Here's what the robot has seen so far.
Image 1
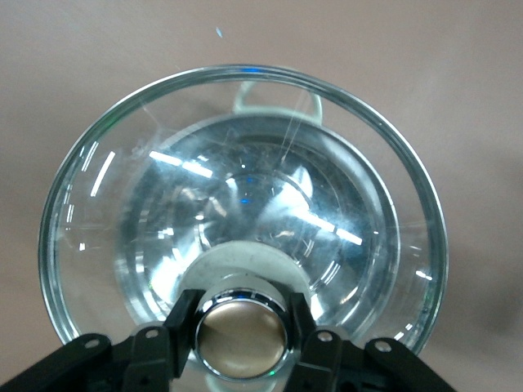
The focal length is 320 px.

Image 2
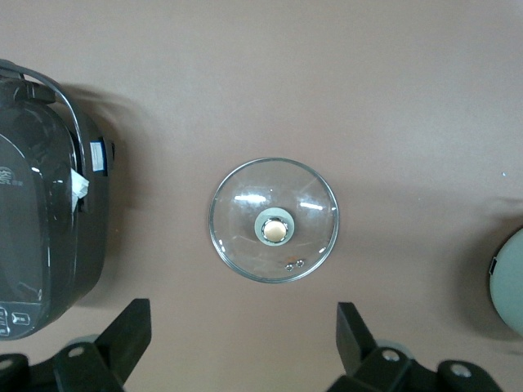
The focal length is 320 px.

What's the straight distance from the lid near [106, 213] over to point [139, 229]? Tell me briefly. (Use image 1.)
Close to 0.025 m.
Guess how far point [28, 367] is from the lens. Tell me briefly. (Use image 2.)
I'd say 0.100 m.
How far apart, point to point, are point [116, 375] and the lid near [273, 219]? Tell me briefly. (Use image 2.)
My estimate is 0.436 m.
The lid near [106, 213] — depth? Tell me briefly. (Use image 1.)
The depth is 0.219 m.
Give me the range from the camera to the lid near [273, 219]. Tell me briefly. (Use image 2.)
Somewhere near 0.542 m.
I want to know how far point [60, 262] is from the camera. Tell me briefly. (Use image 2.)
Close to 0.434 m.
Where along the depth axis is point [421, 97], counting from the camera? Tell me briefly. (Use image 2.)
Close to 0.557 m.
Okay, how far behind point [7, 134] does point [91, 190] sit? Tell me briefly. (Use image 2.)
0.080 m more distance.
